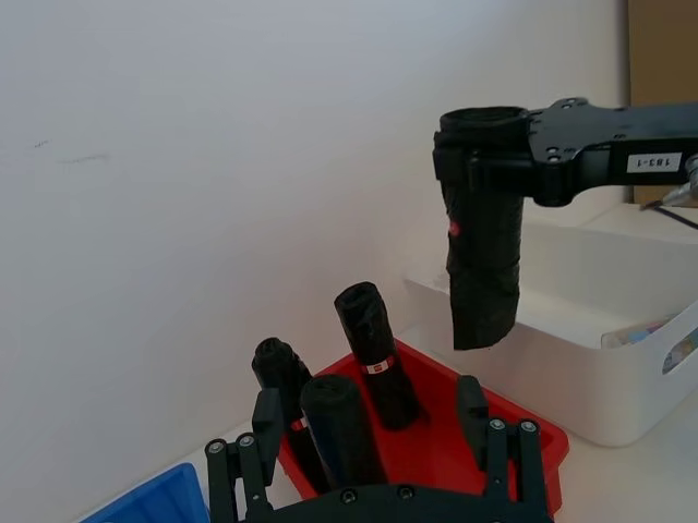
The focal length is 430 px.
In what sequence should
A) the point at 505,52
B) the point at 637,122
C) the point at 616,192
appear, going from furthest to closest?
the point at 616,192
the point at 505,52
the point at 637,122

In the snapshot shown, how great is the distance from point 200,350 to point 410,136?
0.382m

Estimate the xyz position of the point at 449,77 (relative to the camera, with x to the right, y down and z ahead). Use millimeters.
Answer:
(137, -246, 594)

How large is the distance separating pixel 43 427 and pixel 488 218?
47.5 centimetres

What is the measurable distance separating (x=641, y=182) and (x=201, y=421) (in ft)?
1.649

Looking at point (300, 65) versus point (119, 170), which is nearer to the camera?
point (119, 170)

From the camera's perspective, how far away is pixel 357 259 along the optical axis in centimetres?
57.7

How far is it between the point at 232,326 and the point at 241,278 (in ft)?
0.193

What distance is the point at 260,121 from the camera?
0.483 meters

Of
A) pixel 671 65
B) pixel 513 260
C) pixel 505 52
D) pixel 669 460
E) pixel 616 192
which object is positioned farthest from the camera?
pixel 616 192

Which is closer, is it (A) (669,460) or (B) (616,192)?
(A) (669,460)

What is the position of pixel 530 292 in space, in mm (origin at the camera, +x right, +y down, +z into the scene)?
(254, 53, 607)

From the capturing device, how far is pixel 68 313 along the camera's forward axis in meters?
0.425

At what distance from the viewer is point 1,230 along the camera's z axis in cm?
38.9

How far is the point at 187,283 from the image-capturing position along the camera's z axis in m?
0.477

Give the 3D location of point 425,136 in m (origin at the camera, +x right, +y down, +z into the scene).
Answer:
(0.103, -0.164, 0.594)

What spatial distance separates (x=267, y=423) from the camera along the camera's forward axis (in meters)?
0.162

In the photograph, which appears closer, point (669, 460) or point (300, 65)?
point (669, 460)

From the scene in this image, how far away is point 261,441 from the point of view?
0.157m

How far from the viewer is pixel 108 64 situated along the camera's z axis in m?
0.408

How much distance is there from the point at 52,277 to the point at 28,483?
216 millimetres

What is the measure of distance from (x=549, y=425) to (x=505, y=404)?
1.58 inches

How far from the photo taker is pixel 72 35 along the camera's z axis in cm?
39.1
